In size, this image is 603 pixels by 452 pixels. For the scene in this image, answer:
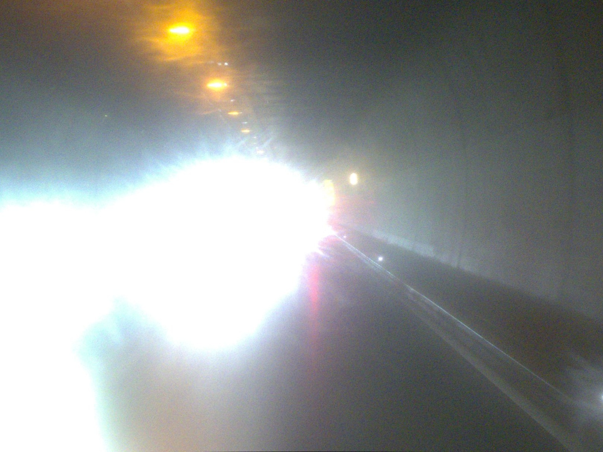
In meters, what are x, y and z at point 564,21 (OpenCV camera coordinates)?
(3.32, -2.57, 16.27)

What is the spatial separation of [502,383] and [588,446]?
2973mm

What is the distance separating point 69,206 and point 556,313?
20.0 feet

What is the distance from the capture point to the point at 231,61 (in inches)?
1212

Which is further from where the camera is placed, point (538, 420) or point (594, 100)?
point (594, 100)

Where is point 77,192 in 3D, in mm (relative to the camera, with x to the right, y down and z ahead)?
(-2641, -393, 15226)

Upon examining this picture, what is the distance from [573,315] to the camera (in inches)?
609

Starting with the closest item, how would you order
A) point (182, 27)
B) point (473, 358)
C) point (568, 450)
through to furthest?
point (568, 450) < point (473, 358) < point (182, 27)

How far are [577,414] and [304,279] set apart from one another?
2694cm

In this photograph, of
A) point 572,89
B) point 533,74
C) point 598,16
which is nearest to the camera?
point 598,16

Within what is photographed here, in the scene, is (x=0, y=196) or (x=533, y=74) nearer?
(x=0, y=196)

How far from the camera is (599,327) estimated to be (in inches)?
560

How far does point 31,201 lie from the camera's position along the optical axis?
49.6 feet

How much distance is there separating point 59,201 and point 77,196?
0.22 meters

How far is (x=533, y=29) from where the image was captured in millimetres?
18232

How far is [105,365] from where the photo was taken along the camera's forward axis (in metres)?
12.3

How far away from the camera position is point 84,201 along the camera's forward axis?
15.2 metres

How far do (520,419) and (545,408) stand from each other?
2.30 ft

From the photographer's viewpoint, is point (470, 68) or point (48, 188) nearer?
point (48, 188)

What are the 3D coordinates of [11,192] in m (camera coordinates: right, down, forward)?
(-3.37, -0.39, 15.04)

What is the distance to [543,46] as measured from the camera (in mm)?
17748

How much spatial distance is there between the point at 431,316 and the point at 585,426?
9367 millimetres

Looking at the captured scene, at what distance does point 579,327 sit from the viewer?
14500mm
